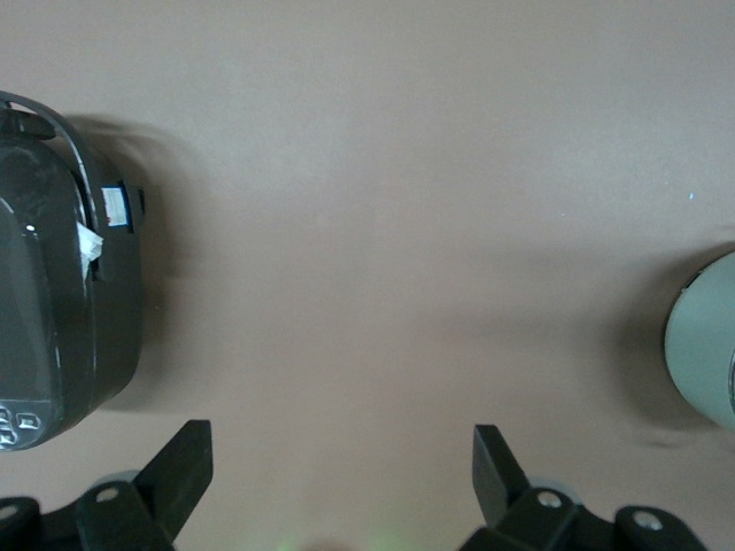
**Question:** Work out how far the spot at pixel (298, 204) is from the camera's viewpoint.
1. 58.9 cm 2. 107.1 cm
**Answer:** 1

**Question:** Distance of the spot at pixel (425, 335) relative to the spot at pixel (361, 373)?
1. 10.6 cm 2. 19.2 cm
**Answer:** 1

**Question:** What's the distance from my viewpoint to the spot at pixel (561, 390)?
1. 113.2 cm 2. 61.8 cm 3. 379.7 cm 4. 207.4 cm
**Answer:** 2

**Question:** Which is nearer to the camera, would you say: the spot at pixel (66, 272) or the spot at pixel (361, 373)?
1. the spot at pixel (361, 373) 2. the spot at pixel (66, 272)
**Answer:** 2

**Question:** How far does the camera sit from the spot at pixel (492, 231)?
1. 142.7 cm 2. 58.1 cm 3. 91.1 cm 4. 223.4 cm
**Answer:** 2

